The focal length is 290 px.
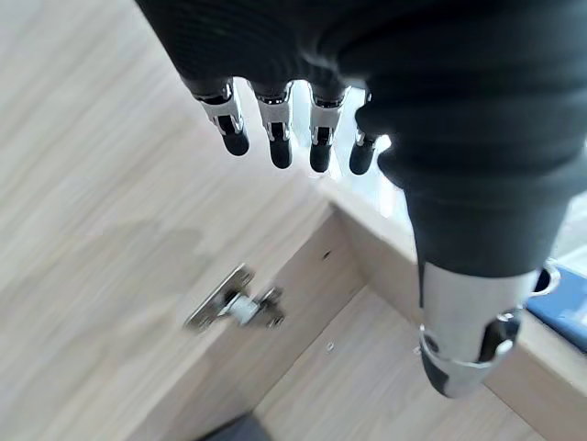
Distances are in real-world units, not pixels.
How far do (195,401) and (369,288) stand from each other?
281 millimetres

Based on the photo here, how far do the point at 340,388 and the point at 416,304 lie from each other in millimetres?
216

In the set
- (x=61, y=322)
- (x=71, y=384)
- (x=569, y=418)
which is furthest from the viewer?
(x=569, y=418)

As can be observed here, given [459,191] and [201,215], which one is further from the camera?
[201,215]

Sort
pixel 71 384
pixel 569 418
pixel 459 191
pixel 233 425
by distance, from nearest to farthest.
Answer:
pixel 459 191 < pixel 71 384 < pixel 569 418 < pixel 233 425

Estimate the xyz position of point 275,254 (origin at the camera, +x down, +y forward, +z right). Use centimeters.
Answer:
(1.4, 23.9, -2.0)

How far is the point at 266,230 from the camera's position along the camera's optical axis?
218 mm

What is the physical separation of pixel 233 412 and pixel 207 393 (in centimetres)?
11.5

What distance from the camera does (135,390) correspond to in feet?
0.738

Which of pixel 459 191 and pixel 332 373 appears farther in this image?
pixel 332 373

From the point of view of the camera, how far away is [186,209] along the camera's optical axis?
17.5 cm

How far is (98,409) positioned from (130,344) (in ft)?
0.206

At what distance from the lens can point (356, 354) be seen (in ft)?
1.509

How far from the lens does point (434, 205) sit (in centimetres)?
7.1

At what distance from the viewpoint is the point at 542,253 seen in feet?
0.220

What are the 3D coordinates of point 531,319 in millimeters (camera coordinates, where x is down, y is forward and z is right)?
(56, 197, 158)

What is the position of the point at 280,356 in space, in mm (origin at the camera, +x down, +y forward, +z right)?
(161, 386, -26)

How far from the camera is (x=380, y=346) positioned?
453 mm

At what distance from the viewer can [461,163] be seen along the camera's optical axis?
46 mm

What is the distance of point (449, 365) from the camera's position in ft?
0.346

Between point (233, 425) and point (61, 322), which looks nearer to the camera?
point (61, 322)

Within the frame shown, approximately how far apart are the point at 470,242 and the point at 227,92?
4.02 inches

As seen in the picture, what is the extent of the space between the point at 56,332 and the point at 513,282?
217 millimetres
